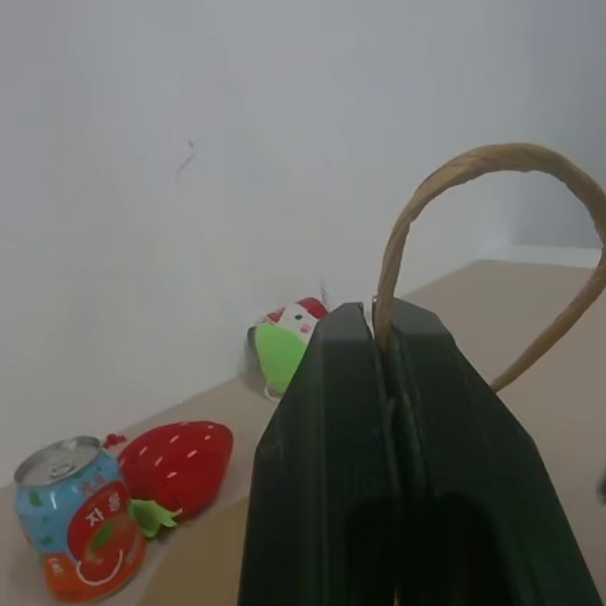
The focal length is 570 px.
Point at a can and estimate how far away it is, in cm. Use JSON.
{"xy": [79, 526], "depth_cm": 34.3}
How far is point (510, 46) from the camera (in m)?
0.888
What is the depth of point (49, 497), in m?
0.342
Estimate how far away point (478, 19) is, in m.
0.844
